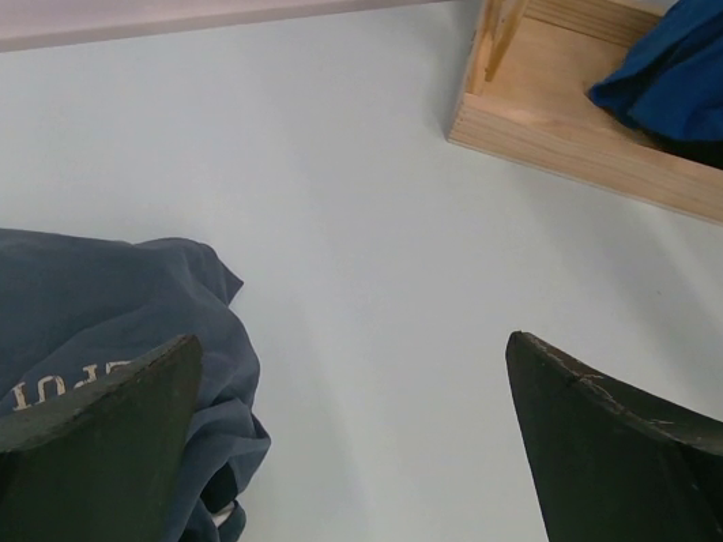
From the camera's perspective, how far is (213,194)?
1.538ft

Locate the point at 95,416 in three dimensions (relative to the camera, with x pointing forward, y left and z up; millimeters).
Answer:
(89, 45, -25)

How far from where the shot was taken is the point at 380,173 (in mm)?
505

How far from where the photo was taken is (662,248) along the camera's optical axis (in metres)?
0.512

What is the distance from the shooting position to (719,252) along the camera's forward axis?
521 millimetres

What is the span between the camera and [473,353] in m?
0.434

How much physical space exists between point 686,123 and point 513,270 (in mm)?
247

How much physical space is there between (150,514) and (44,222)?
1.303ft

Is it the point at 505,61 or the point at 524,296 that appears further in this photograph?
the point at 505,61

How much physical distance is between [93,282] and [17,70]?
0.969 ft

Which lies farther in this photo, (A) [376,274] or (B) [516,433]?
(A) [376,274]

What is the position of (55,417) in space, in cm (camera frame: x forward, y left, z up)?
(8.6, 5.1, -2.4)

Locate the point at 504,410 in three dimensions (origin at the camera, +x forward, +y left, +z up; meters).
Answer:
(0.415, -0.112, -0.110)

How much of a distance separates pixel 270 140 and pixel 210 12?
0.631 feet

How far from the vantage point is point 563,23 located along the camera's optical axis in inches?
24.98

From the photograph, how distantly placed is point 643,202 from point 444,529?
1.236 feet

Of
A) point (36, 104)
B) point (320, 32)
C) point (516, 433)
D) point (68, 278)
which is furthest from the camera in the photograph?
point (320, 32)

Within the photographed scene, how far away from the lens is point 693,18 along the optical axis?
48.1 cm

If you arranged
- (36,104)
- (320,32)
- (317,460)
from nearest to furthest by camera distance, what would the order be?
1. (317,460)
2. (36,104)
3. (320,32)

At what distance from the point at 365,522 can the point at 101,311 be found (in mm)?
226

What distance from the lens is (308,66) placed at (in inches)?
21.94

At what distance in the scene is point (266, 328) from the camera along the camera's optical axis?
1.373 ft

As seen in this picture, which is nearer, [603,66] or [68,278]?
[68,278]
